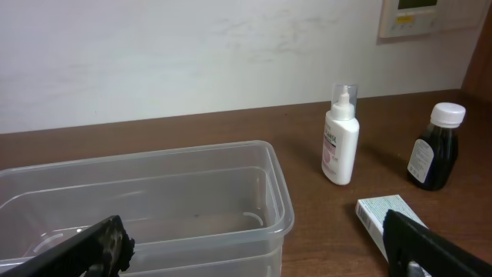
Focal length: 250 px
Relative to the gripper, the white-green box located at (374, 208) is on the right.
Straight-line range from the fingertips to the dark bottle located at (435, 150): 32 cm.
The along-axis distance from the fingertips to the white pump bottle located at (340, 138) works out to 22 cm.
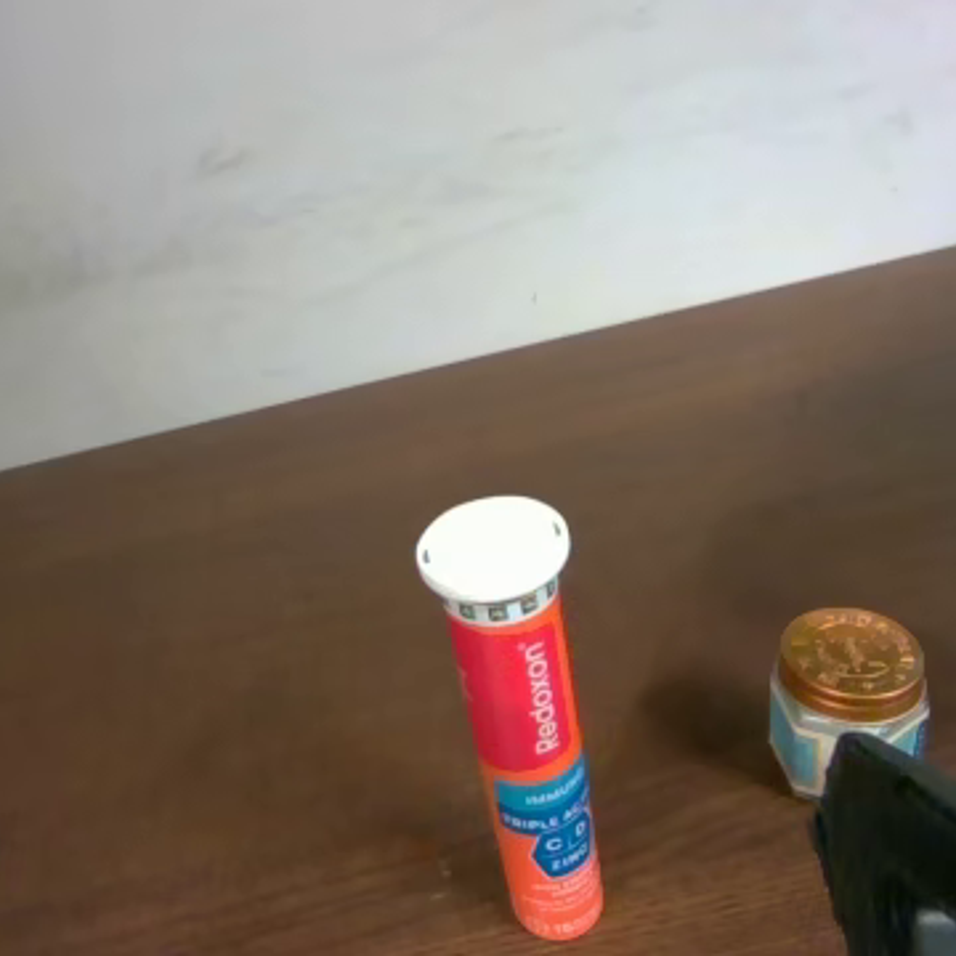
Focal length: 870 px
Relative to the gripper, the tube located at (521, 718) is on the right.
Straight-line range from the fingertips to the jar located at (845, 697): 19 cm.
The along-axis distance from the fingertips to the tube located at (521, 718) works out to 8 cm.
